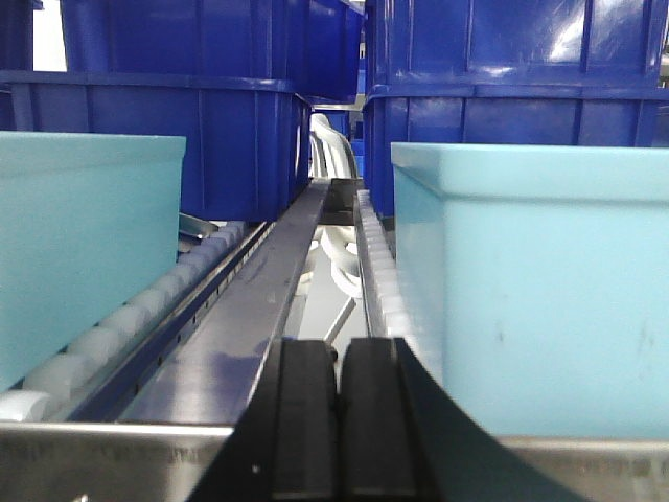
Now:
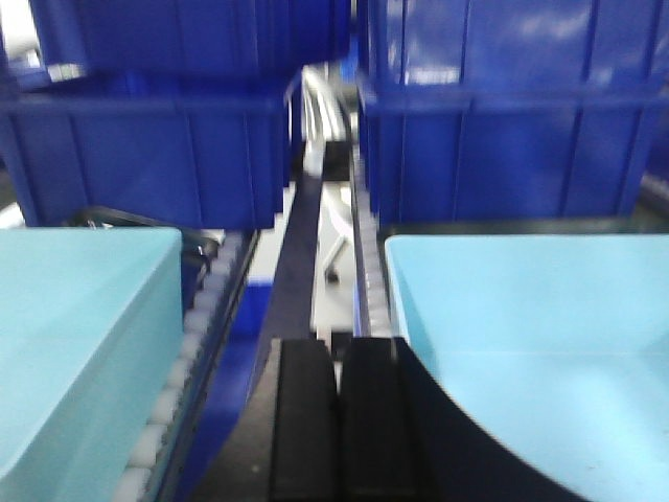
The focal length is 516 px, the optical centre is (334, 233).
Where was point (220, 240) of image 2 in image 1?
[220, 225]
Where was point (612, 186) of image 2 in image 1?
hidden
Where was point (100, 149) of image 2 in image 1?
[111, 121]
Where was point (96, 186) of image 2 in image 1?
hidden
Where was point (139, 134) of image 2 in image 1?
[151, 108]
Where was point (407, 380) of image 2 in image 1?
on the gripper
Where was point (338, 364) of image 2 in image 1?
on the gripper
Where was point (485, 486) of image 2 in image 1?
on the gripper
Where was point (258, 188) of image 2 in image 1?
[263, 168]
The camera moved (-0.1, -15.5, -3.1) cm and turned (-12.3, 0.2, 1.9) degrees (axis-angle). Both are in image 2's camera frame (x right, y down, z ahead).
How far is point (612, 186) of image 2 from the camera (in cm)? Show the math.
Same point in image 1: hidden, so can't triangulate
Depth by eye ≈ 63.9 cm
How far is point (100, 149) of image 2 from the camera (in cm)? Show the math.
Same point in image 1: (111, 121)
Lens distortion: small
With the camera's turn undone = (111, 121) rotated by (12.3, -0.2, -1.9) degrees = (87, 5)
Disparity in y = 5 − 149 = -144 px
Pixels from centre = 5 − 233 = -228 px
Depth = (focal length × move down − pixels from centre × move ahead) ÷ disparity = (516 × (-15.5) − (-228) × (-3.1)) ÷ (-144) = (-7998 − 706.8) ÷ (-144) = -8704.8 ÷ (-144) = 60.4 cm
